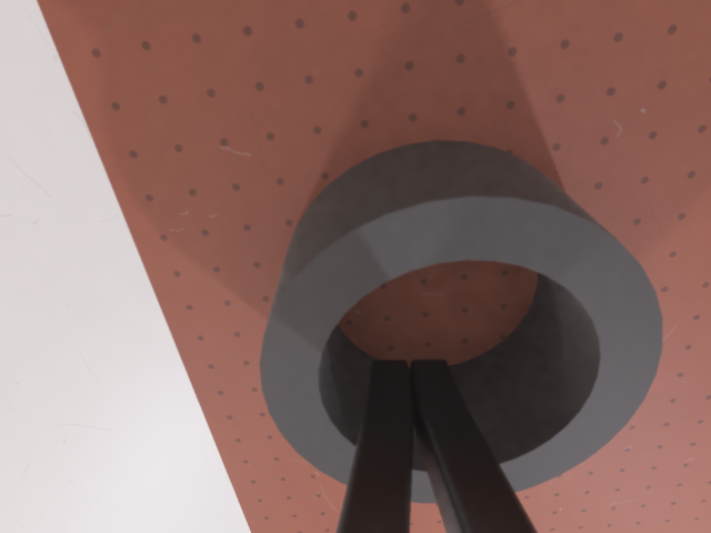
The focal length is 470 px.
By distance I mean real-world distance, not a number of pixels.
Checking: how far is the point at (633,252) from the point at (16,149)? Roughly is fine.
about 205mm
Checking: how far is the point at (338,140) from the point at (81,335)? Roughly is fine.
about 126mm
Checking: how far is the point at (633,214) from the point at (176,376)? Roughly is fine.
about 181mm
